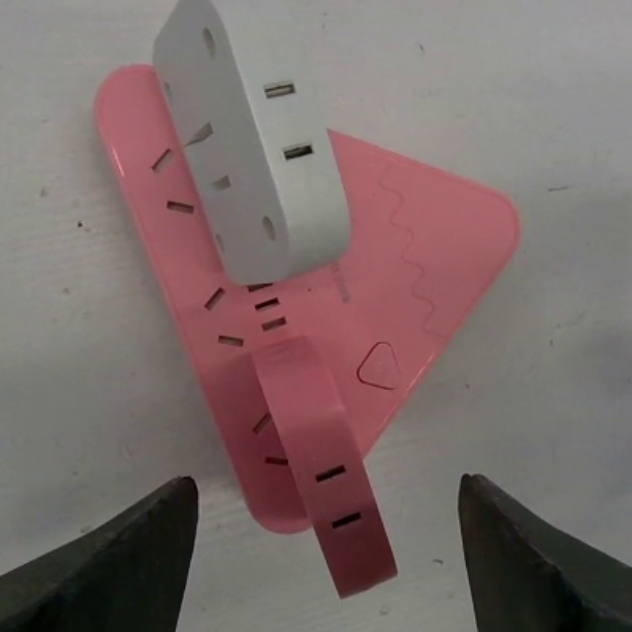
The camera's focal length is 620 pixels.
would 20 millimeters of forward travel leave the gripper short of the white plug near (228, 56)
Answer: yes
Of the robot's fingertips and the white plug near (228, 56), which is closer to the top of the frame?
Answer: The white plug near (228, 56) is nearer the top of the frame than the robot's fingertips.
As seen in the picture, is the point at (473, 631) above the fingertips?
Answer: No.
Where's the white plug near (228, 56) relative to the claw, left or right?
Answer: From what I can see, left.
